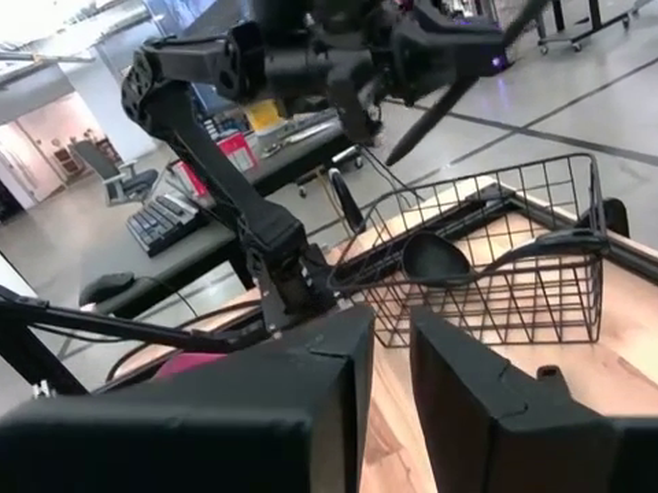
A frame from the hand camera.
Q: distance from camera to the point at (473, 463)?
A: 2.5 inches
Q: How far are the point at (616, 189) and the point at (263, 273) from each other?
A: 83.9 inches
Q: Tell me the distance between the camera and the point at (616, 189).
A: 83.6 inches
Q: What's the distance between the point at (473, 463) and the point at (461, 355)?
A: 0.7 inches
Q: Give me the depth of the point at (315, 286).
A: 26.8 inches
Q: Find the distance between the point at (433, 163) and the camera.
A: 129.0 inches
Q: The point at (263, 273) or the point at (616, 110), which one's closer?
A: The point at (263, 273)
